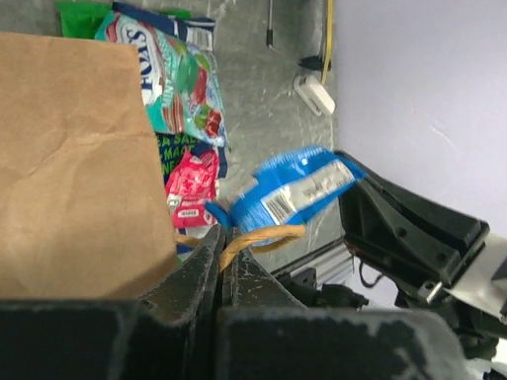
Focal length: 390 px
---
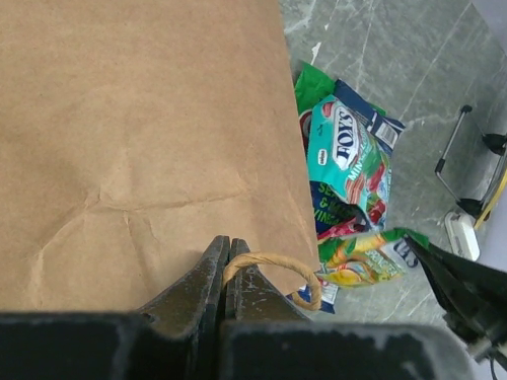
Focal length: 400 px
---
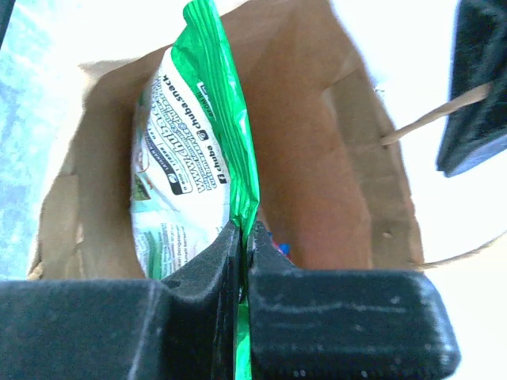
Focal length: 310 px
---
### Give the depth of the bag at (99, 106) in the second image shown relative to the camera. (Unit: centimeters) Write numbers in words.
sixteen centimetres

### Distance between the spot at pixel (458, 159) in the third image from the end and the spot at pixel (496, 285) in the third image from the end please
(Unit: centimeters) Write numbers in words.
fifty-seven centimetres

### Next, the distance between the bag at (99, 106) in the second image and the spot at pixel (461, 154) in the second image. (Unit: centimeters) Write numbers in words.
seventy-six centimetres

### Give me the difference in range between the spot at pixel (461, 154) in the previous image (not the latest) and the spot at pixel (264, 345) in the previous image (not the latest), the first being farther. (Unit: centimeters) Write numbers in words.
seventy-two centimetres

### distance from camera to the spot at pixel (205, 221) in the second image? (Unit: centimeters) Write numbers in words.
sixteen centimetres

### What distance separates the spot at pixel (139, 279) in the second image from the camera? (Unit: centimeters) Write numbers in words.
fourteen centimetres

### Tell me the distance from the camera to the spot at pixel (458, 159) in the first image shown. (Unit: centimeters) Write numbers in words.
seventy-eight centimetres

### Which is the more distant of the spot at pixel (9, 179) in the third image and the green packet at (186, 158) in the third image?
the spot at pixel (9, 179) in the third image

